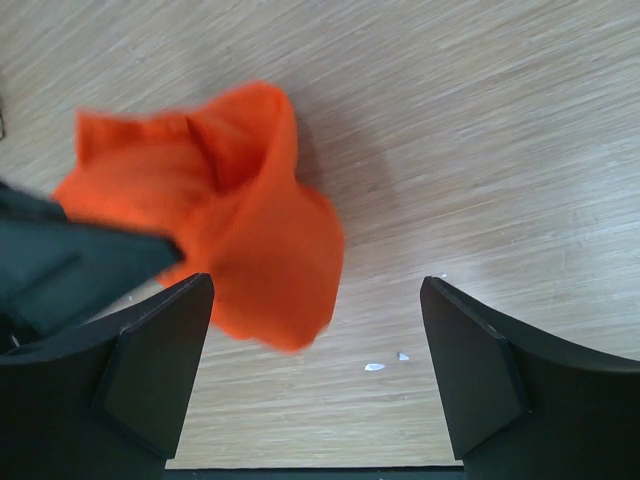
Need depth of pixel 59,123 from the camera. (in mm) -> 475 mm
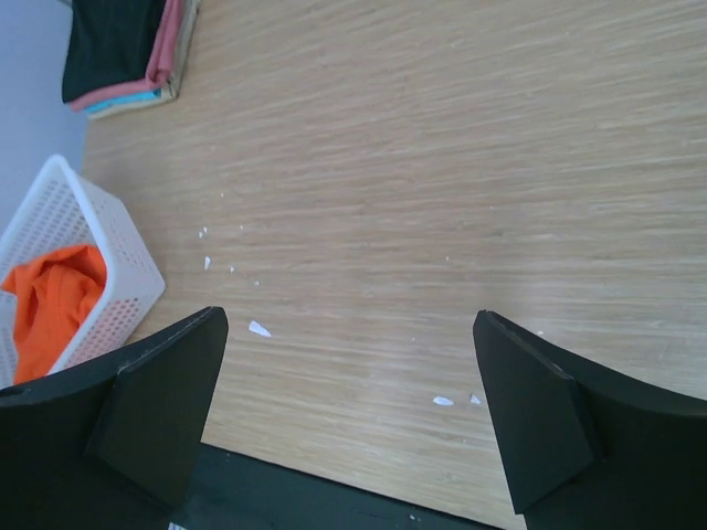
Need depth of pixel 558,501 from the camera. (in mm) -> 88 mm
